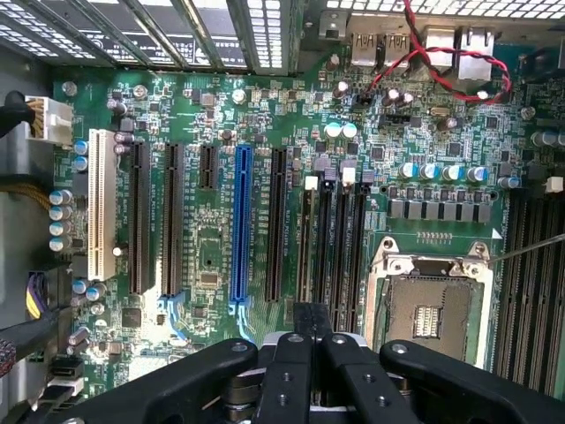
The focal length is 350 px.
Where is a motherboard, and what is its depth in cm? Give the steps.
Position in the image: (236, 198)
Edge pixels: (66, 232), (508, 202)
Size in pixels = √((508 − 66)² + (232 − 202)²) = 443 px
Real size ≈ 26.9 cm
Depth = focal length × real size ÷ size in pixels = 350 × 26.9 ÷ 443 = 21.3 cm
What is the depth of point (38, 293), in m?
0.181
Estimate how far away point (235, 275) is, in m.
0.206
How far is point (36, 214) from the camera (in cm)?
20.3
